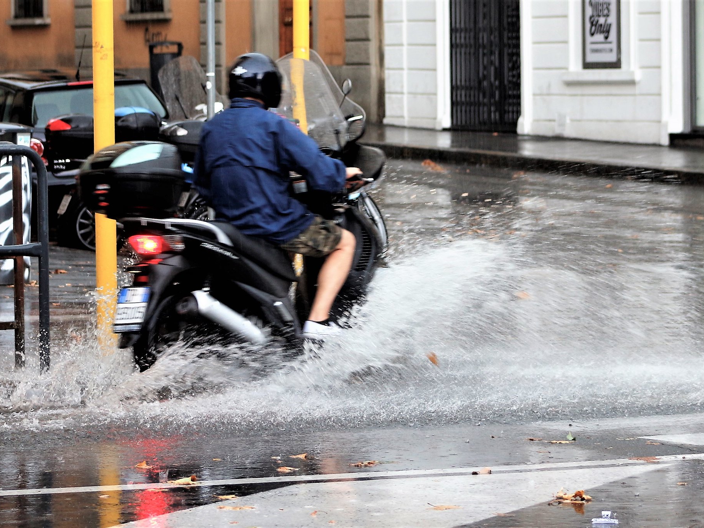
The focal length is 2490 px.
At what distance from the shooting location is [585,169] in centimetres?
3338

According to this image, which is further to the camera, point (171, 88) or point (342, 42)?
point (342, 42)

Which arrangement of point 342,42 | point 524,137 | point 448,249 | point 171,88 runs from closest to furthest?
point 448,249 → point 171,88 → point 524,137 → point 342,42

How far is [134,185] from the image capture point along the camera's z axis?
11.3m

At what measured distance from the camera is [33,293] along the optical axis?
61.1 feet

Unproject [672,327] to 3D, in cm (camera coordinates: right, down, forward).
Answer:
(197, 39, 1534)

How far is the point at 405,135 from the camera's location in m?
43.2

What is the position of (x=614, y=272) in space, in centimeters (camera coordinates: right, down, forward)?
(199, 6, 1886)

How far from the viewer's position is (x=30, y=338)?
15179 millimetres

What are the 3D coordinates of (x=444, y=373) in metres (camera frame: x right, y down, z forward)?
(0.48, 0.57, 12.88)

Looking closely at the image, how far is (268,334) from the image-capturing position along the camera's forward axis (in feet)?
38.3

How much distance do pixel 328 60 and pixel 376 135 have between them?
7949mm

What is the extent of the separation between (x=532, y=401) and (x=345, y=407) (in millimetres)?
901

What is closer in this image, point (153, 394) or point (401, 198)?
point (153, 394)

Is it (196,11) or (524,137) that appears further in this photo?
(196,11)

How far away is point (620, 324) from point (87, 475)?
671cm

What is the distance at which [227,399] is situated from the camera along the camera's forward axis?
1155cm

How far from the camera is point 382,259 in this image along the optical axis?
13289mm

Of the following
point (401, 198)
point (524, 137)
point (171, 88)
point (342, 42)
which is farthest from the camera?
point (342, 42)

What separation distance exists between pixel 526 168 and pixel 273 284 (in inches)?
931

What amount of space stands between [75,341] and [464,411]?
3.87m

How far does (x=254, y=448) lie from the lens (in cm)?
1018

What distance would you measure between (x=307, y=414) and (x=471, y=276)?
440 cm
